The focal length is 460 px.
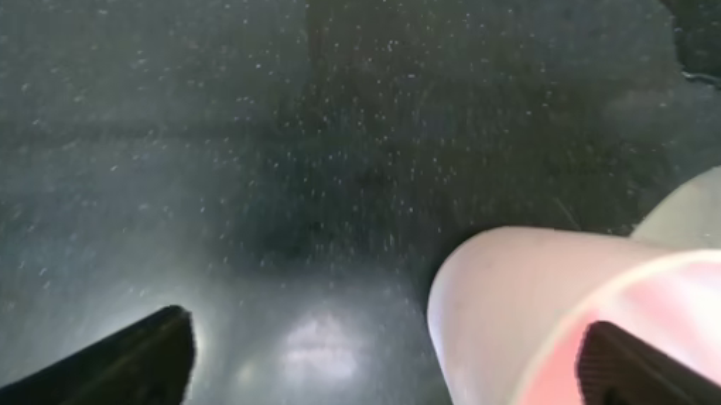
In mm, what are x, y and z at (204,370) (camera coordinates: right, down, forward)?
(-51, 55, 150)

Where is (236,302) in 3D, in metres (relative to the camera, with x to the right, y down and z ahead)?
(-0.040, 0.033, 0.150)

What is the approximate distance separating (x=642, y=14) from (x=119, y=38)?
0.176 m

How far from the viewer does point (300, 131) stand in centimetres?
14.7

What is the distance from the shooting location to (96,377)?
6.9 cm

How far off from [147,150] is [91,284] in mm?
45

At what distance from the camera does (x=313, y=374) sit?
15.7cm

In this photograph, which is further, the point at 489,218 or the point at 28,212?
the point at 489,218

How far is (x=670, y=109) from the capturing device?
170 millimetres

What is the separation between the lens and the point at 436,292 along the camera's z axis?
0.156 metres

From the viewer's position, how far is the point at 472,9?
152 millimetres

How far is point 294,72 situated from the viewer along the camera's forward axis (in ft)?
0.475

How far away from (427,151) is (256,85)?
60 mm

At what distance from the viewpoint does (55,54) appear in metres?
0.132

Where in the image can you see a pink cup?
(585, 329)

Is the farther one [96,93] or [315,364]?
[315,364]

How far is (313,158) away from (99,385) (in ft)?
0.307
